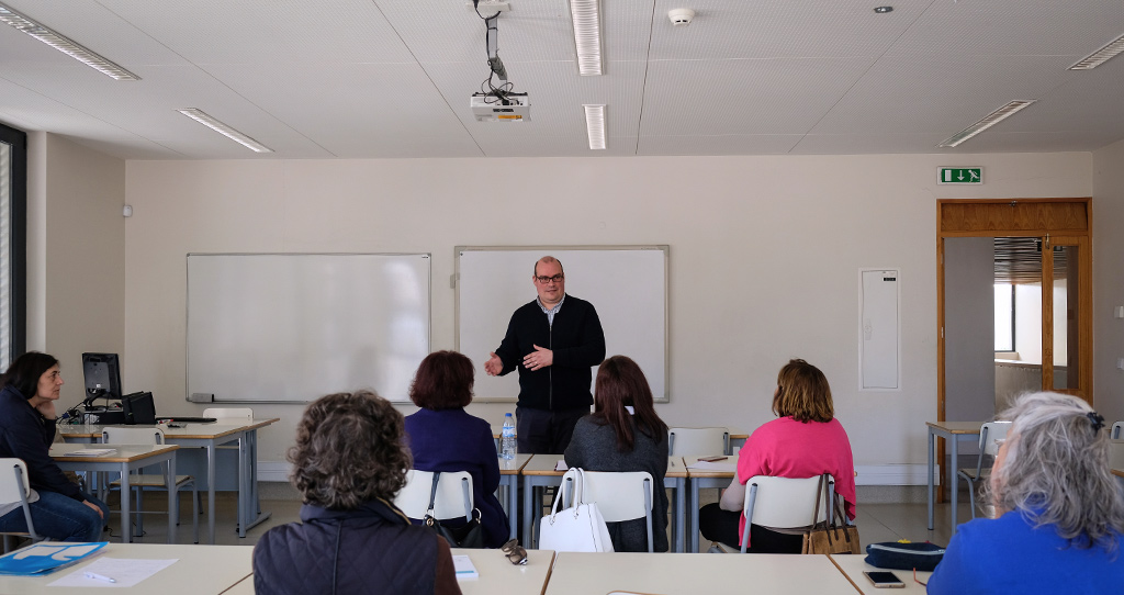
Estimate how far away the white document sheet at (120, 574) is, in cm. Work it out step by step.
Edges: (49, 585), (177, 559)
Physical size ≈ 36.3 cm
Apparent size = sqrt((177 - 49)^2 + (585 - 559)^2) = 131 px
Focal length ≈ 790 px
Distance = focal length * physical size / apparent size = 790 * 36.3 / 131 = 218.9 cm
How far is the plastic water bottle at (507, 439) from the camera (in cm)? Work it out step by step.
Edges: (508, 412), (508, 461)
Physical size ≈ 25.0 cm
Apparent size = 461 - 412 = 49 px
Distance = focal length * physical size / apparent size = 790 * 25.0 / 49 = 403.1 cm
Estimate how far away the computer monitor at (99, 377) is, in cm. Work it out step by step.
Edges: (90, 352), (90, 403)
Physical size ≈ 35.7 cm
Apparent size = 403 - 352 = 51 px
Distance = focal length * physical size / apparent size = 790 * 35.7 / 51 = 553.0 cm
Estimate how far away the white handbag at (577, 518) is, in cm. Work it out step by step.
Edges: (576, 468), (576, 552)
Physical size ≈ 28.4 cm
Apparent size = 552 - 468 = 84 px
Distance = focal length * physical size / apparent size = 790 * 28.4 / 84 = 267.1 cm
